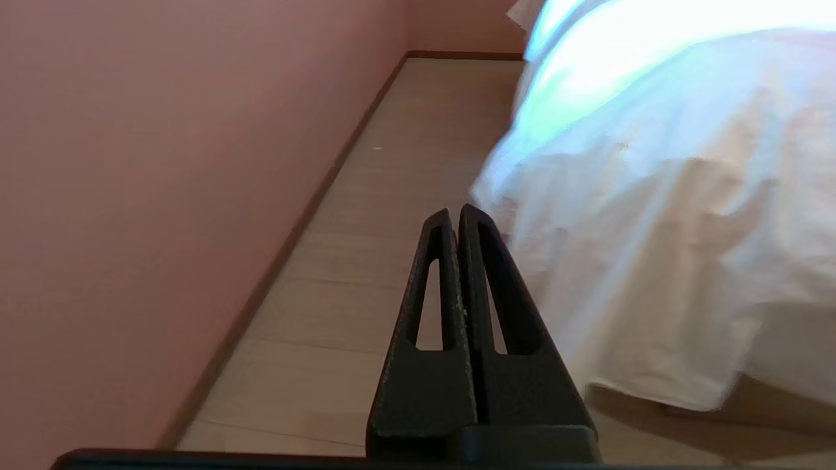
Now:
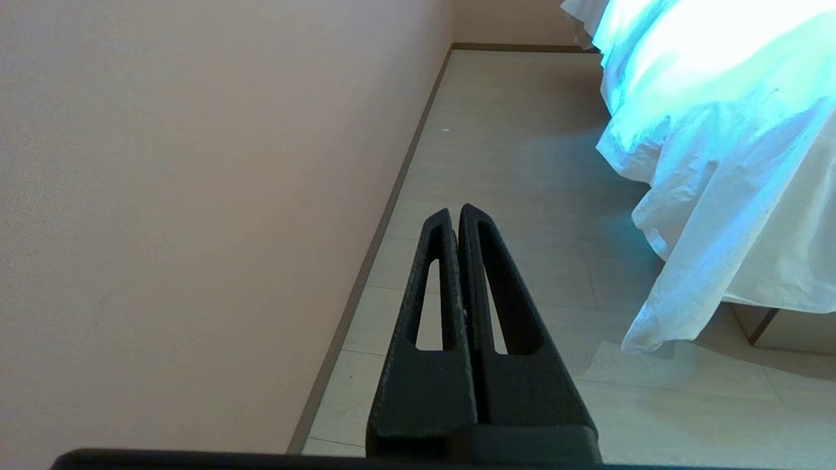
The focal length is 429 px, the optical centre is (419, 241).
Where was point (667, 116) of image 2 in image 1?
[522, 166]
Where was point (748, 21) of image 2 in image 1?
[624, 48]
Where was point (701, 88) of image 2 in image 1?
[558, 133]
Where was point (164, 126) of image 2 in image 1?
out of view
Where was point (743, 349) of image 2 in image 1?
[648, 418]
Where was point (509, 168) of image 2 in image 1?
[436, 192]
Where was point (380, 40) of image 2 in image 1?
[256, 62]
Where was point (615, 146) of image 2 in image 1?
[486, 194]
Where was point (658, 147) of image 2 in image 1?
[517, 202]
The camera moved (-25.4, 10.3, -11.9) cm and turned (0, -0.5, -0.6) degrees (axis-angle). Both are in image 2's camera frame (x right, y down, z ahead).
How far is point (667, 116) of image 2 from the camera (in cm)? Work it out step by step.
In image 1: (522, 166)
Lens distortion: small
Corrected for the turn = (522, 166) rotated by (0, 0.5, 0.6) degrees = (527, 167)
Shift in x = 527 - 667 = -140 px
Pixels from centre = 527 - 419 = 108 px
Depth = (focal length * move right - pixels from centre * move ahead) / shift = (429 * (-25.4) - 108 * (-11.9)) / (-140) = (-10896.6 - (-1285.2)) / (-140) = -9611.4 / (-140) = 68.7 cm
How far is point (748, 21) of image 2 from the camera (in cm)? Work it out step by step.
In image 1: (624, 48)
Lens distortion: small
Corrected for the turn = (624, 48) rotated by (0, 0.5, 0.6) degrees = (631, 49)
Shift in x = 631 - 748 = -117 px
Pixels from centre = 631 - 419 = 212 px
Depth = (focal length * move right - pixels from centre * move ahead) / shift = (429 * (-25.4) - 212 * (-11.9)) / (-117) = (-10896.6 - (-2522.8)) / (-117) = -8373.8 / (-117) = 71.6 cm
